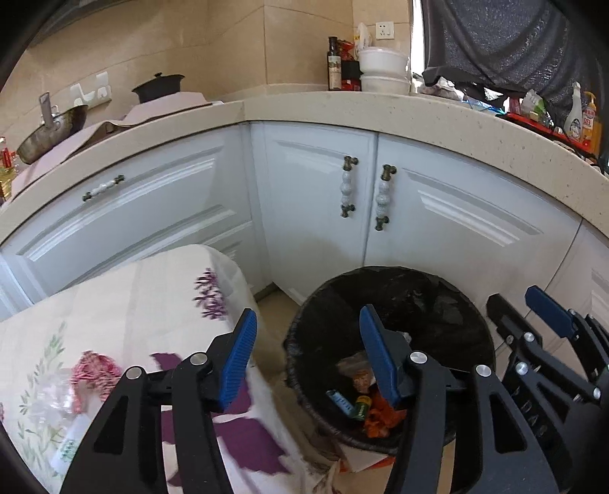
Would the floral cloth located at [133, 303] be farther from the viewpoint than the green bottle located at [361, 406]? (yes/no)
No

how far away is the black liner located at [449, 292] from the floral cloth located at [133, 303]
Tell me briefly.
Estimated: 42.3 centimeters.

Which is closer to where the photo was taken from, the black liner located at [449, 292] or the point at [467, 88]? Tell me briefly.
The black liner located at [449, 292] is closer.

Along the camera's viewing axis, how much farther is the point at [130, 146] than the point at [474, 112]? Tell me briefly.
Around 18.8 centimeters deeper.

If you stretched a string from the point at [474, 112] straight to the green bottle located at [361, 406], how long would it be? Tell me briefly.
41.5 centimeters

Is it the point at [177, 117] or the point at [386, 62] that's farther from the camera? Tell me briefly.
The point at [386, 62] is more distant.

Tell me the distance between the camera and the point at [388, 415]. Tell me briefly.
Roughly 27.0 centimeters from the viewpoint.

